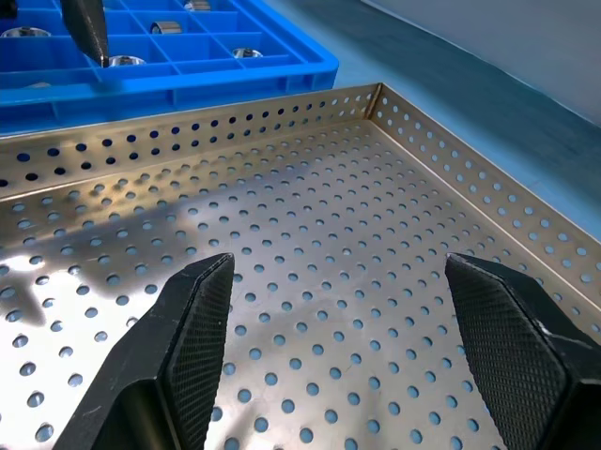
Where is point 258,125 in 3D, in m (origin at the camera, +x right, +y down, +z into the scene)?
(-0.028, -0.079, 0.296)

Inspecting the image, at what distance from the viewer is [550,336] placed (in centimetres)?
6.3

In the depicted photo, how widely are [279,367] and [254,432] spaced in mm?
32

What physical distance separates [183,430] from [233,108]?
9.34 inches

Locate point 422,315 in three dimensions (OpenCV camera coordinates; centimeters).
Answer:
(7.9, 5.7, 22.6)

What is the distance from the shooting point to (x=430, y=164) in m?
0.342

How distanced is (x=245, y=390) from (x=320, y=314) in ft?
0.198

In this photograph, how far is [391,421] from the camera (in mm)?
179

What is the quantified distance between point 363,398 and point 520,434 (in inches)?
4.97

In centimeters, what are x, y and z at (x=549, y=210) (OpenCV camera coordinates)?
(19.6, -1.0, 27.9)

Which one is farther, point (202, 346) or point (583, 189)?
point (583, 189)

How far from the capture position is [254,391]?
174 mm

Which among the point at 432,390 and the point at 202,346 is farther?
the point at 432,390

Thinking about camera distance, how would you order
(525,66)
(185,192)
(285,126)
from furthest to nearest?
1. (525,66)
2. (285,126)
3. (185,192)

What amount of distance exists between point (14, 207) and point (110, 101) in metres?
0.083

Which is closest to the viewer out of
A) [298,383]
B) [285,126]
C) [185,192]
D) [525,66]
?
[298,383]

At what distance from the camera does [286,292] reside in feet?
0.709

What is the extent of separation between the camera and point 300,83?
30.4 cm

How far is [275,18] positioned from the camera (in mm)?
373

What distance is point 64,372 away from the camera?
162 millimetres

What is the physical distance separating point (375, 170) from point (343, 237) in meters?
0.093

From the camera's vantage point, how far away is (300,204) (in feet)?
0.890

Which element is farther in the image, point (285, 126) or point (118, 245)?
point (285, 126)
